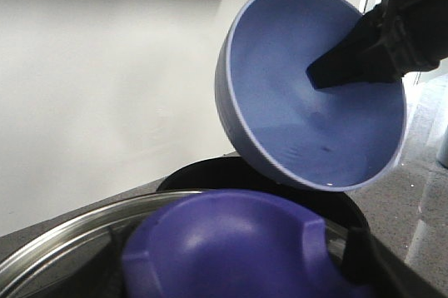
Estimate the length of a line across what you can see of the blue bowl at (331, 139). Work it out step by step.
Physical size ≈ 14.0 cm
Edges: (249, 0), (359, 186)
Size in the image = √((359 − 249)² + (186 − 0)²) = 216 px
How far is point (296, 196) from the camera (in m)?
0.410
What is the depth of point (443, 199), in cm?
65.4
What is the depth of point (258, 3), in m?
0.277
